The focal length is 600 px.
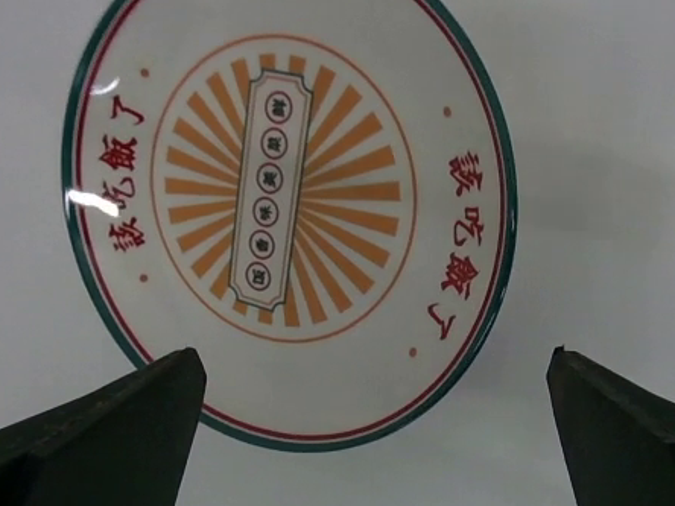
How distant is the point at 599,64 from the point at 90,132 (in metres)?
0.20

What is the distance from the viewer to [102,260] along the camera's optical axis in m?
0.28

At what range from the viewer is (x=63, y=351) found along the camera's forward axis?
327mm

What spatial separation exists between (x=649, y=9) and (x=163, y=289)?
0.22 metres

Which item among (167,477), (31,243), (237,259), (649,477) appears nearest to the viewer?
(649,477)

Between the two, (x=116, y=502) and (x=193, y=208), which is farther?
(x=193, y=208)

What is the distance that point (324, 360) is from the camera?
25.1 centimetres

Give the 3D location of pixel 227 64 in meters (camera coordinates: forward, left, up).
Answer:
(0.249, 0.044, 0.075)

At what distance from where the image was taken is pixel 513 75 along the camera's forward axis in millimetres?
203

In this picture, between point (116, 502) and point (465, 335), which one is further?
point (465, 335)

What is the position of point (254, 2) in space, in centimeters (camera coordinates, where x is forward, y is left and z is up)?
(24.1, 3.1, 9.7)

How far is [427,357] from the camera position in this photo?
225 millimetres

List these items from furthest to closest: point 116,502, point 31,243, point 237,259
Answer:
point 31,243 > point 237,259 > point 116,502

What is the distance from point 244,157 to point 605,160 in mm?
140

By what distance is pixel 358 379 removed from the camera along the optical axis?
0.797 ft

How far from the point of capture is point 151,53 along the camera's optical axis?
0.26 m

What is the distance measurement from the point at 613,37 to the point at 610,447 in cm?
14.1

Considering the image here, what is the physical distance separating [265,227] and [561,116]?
4.86 inches

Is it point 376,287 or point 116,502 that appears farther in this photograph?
point 376,287

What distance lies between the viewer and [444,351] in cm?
21.9

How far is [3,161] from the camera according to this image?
1.064 feet

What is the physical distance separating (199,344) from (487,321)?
0.451 feet

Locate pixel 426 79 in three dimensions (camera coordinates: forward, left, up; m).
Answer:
(0.215, -0.032, 0.062)
